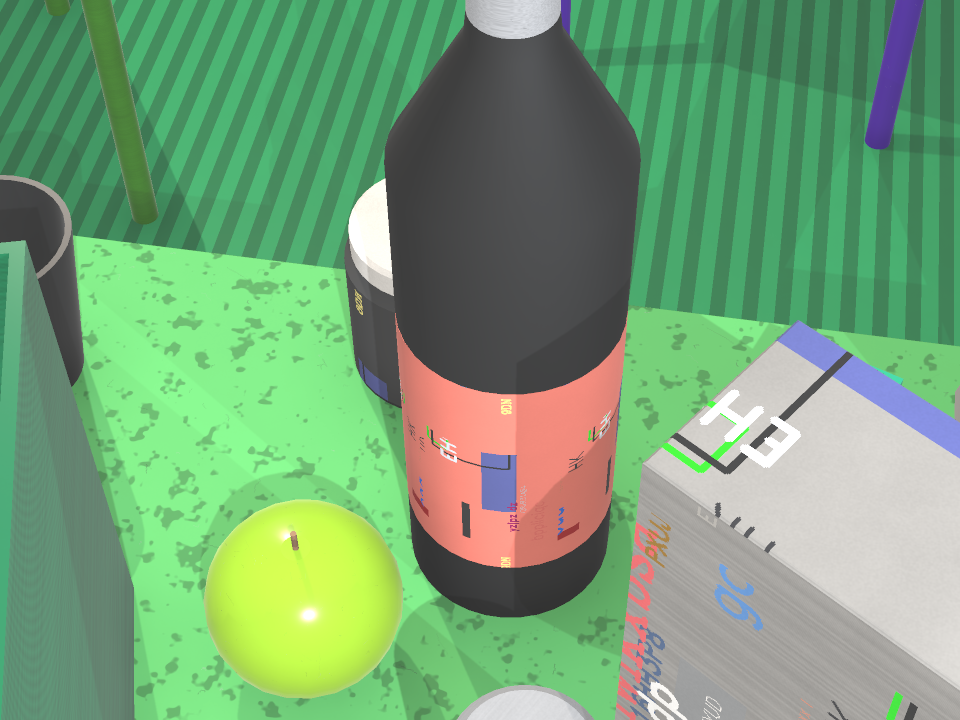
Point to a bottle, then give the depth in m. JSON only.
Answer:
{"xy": [511, 308], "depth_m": 0.579}

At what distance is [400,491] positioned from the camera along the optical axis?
0.777 metres

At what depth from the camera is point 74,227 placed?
1821mm

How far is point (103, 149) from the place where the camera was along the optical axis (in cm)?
189.8

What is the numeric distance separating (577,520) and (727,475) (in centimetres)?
30.2

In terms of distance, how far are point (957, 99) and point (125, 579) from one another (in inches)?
57.11

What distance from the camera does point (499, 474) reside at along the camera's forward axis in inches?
25.72

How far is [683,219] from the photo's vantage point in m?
1.820

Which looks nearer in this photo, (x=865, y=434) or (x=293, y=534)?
(x=865, y=434)

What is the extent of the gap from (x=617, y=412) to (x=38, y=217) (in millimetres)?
297

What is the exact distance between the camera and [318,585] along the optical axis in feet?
2.171

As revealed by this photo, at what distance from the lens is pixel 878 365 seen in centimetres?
82.2

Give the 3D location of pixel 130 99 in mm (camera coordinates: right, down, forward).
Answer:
(-349, -260, 1698)

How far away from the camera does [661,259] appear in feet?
5.850

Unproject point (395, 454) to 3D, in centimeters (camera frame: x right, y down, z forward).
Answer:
(-3.9, 4.4, 79.1)

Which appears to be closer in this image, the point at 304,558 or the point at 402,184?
the point at 402,184

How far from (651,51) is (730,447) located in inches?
64.82

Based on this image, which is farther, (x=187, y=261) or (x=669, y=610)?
(x=187, y=261)
